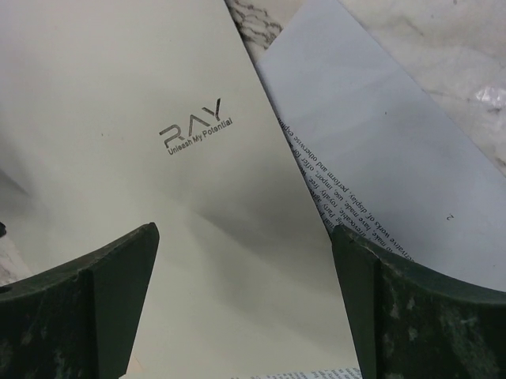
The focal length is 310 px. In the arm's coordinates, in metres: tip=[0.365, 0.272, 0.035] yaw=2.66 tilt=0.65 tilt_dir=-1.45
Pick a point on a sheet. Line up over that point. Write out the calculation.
Sheet: pixel (392, 171)
Spot straight below the gripper: (256, 218)
Error right in the image ≈ 0.062 m
Error up in the image ≈ 0.032 m
Image right, in the arm's axes = (cos(yaw), sin(yaw)) = (cos(2.66), sin(2.66)) = (-0.886, 0.463)
Image up, in the arm's axes = (-sin(yaw), cos(yaw)) = (-0.463, -0.886)
Move = error right × image right + error up × image up = 0.062 × (-0.886, 0.463) + 0.032 × (-0.463, -0.886) = (-0.070, 0.000) m
New position = tip + move = (0.365, 0.272) + (-0.070, 0.000) = (0.295, 0.272) m
Distance to move = √((-0.070)² + 0.000²) = 0.070 m
Already lined up (within 0.02 m)? 0.070 ≥ 0.02, so no
